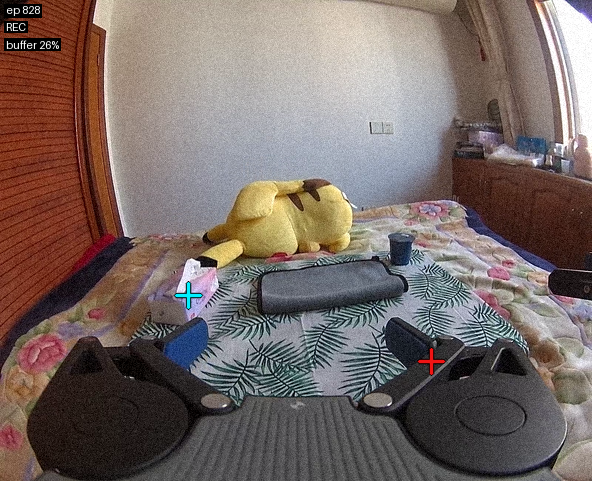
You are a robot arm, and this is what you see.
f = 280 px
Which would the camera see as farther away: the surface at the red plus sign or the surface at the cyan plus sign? The surface at the cyan plus sign
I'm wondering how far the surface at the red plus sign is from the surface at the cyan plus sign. 460 millimeters
